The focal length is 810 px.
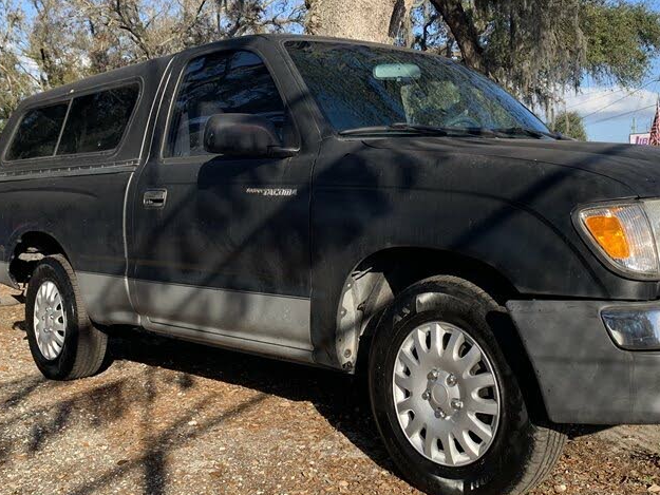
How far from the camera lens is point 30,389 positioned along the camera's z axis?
16.8ft

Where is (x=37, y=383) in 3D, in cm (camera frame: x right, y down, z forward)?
(-181, 85, 529)

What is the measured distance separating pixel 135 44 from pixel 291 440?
30.8 metres

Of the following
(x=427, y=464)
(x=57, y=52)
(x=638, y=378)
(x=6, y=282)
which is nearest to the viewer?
(x=638, y=378)

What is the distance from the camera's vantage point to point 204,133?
383 centimetres

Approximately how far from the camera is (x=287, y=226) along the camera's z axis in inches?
139

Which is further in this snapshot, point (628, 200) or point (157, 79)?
point (157, 79)

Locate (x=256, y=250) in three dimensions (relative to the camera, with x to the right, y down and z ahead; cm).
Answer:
(-33, 1, 370)

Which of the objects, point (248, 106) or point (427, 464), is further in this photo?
point (248, 106)

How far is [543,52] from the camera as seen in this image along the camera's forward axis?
1721 centimetres

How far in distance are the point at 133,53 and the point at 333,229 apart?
31.5 meters

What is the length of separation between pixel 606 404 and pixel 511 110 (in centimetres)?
217

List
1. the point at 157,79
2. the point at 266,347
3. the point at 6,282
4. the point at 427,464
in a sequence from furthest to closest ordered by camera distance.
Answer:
the point at 6,282
the point at 157,79
the point at 266,347
the point at 427,464

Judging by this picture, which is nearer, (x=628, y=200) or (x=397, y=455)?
(x=628, y=200)

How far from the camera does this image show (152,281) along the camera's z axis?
435 cm

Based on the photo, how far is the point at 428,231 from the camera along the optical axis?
2959 millimetres

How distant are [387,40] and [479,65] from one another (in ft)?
28.4

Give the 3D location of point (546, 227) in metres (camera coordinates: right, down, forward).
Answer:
(0.71, -0.07, 2.61)

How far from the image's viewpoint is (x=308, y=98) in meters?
3.65

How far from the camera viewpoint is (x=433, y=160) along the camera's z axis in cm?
302

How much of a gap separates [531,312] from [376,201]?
32.5 inches

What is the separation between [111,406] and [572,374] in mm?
2922

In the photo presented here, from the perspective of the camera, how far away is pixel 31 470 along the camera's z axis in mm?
3709
